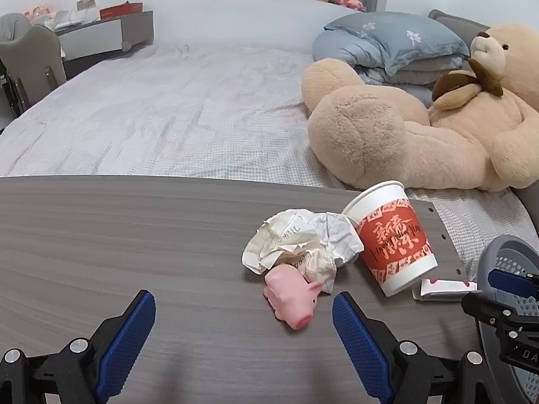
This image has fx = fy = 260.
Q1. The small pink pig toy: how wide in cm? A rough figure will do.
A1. 4

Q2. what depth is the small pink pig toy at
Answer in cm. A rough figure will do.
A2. 17

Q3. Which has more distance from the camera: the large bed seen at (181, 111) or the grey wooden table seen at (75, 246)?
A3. large bed

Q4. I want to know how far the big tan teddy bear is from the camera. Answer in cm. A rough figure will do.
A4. 41

